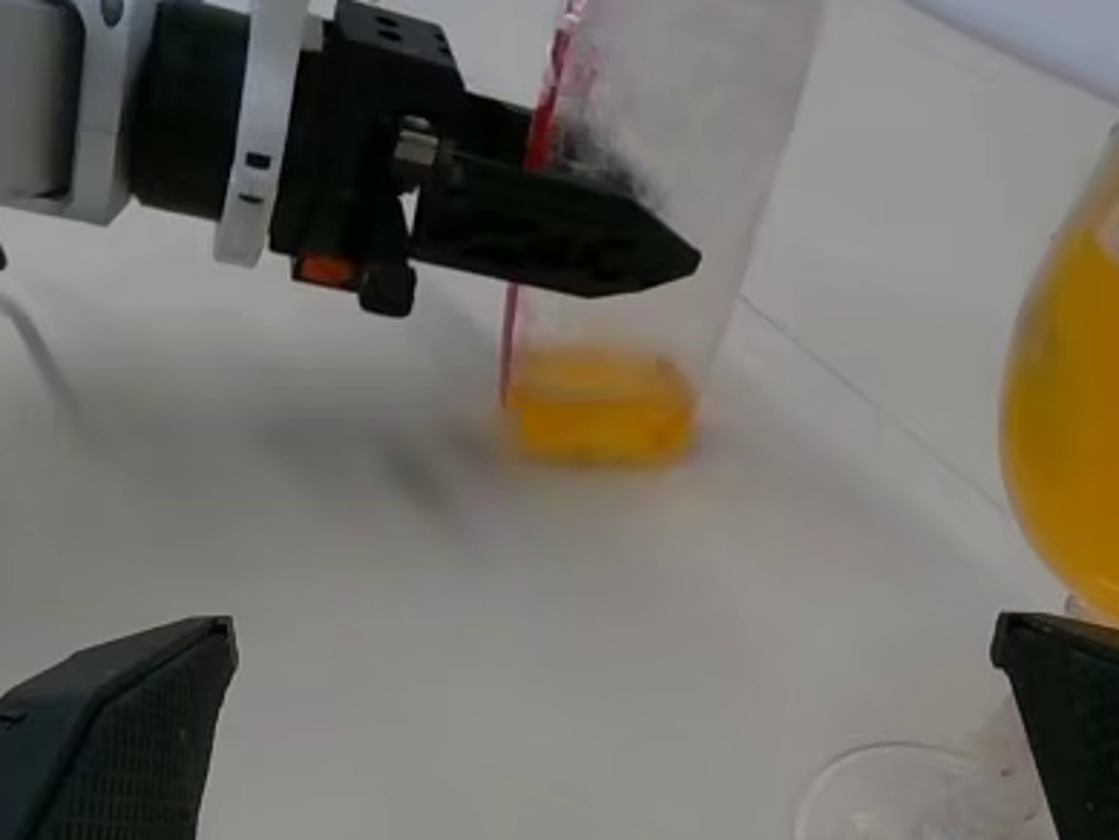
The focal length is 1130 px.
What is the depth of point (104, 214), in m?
0.272
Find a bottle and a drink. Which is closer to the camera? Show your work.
Bottle: at (686, 30), depth ~ 26.5 cm
Drink: at (585, 404), depth ~ 34.0 cm
Depths: 26.5 < 34.0
Closer: bottle
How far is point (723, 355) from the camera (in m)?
0.387
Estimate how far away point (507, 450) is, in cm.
32.9
